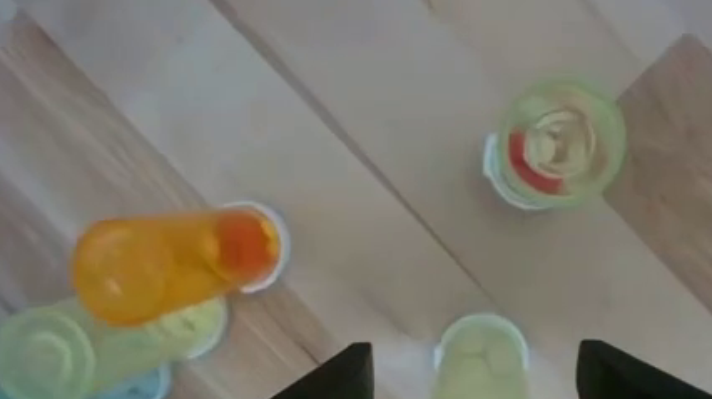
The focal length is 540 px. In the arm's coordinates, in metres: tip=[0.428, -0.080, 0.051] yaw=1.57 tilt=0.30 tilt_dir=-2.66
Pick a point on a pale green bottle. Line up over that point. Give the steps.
Pale green bottle: pixel (488, 341)
Going straight down, the gripper lands at: (491, 324)
Offset right in the picture: about 0.000 m
Offset up in the picture: about -0.004 m
Picture right, in the arm's axes = (cos(yaw), sin(yaw)) = (cos(1.57), sin(1.57)) = (0.001, 1.000)
Picture up, in the arm's axes = (-sin(yaw), cos(yaw)) = (-1.000, 0.001)
Move = offset right * picture right + offset up * picture up = 0.000 * (0.001, 1.000) + (-0.004) * (-1.000, 0.001) = (0.004, 0.000) m
Target = tip + move = (0.428, -0.080) + (0.004, 0.000) = (0.432, -0.080) m
Length of the move = sqrt(0.004^2 + 0.000^2) = 0.004 m
Lined up before the move (within 0.02 m)? 0.004 < 0.02, so yes
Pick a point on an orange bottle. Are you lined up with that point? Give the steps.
Orange bottle: pixel (154, 264)
Going straight down, the gripper lands at: (491, 324)
Offset right in the picture: about -0.064 m
Offset up in the picture: about 0.021 m
Picture right, in the arm's axes = (cos(yaw), sin(yaw)) = (cos(1.57), sin(1.57)) = (0.001, 1.000)
Picture up, in the arm's axes = (-sin(yaw), cos(yaw)) = (-1.000, 0.001)
Move = offset right * picture right + offset up * picture up = -0.064 * (0.001, 1.000) + 0.021 * (-1.000, 0.001) = (-0.021, -0.064) m
Target = tip + move = (0.428, -0.080) + (-0.021, -0.064) = (0.407, -0.144) m
Length of the move = sqrt((-0.021)^2 + (-0.064)^2) = 0.067 m
Lined up (within 0.02 m)? 0.067 >= 0.02, so no
